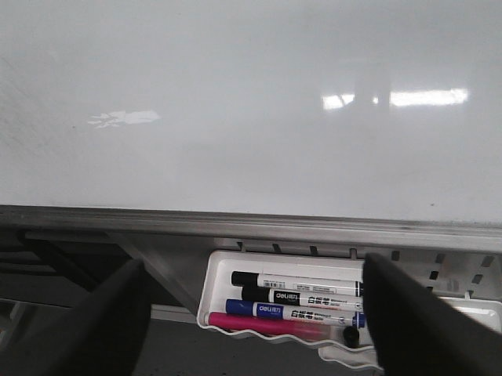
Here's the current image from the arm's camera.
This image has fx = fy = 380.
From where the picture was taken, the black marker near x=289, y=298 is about 407 millimetres away.
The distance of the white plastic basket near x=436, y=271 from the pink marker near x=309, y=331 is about 145 millimetres.
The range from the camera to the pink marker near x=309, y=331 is 390 millimetres.
